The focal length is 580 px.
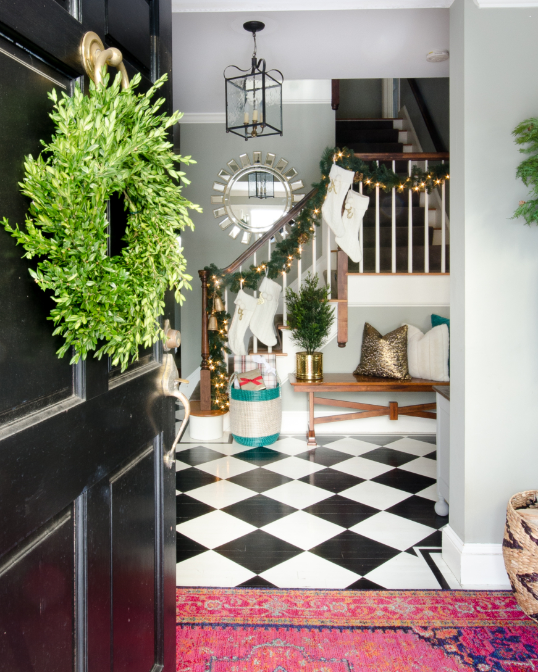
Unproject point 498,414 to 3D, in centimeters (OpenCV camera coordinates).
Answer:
(92, 32, 229)

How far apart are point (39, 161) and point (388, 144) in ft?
19.0

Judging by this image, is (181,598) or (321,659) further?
(181,598)

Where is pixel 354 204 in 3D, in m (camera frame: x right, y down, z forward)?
(0.61, -0.94, 4.08)

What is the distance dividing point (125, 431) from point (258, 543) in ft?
5.38

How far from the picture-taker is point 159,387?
1.48m

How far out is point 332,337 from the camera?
465 cm

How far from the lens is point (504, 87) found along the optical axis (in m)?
2.20

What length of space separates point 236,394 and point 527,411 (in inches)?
90.1

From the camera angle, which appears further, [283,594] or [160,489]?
[283,594]

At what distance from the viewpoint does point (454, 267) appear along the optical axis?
2.41m

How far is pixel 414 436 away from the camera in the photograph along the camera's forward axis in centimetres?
457

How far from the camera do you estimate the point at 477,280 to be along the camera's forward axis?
2263 millimetres

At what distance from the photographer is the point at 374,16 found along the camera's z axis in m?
2.65

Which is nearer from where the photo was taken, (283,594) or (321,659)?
(321,659)

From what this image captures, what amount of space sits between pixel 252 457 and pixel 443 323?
69.6 inches

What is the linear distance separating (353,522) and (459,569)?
68 cm

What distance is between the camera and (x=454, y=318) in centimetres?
237

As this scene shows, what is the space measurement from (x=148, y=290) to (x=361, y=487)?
8.68ft

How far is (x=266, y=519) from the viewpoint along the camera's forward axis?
2.98m

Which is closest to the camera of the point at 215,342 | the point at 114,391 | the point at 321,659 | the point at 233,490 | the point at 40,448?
the point at 40,448

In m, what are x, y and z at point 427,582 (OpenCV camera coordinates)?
(0.65, 1.00, 2.35)

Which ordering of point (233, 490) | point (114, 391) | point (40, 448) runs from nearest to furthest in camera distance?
point (40, 448)
point (114, 391)
point (233, 490)
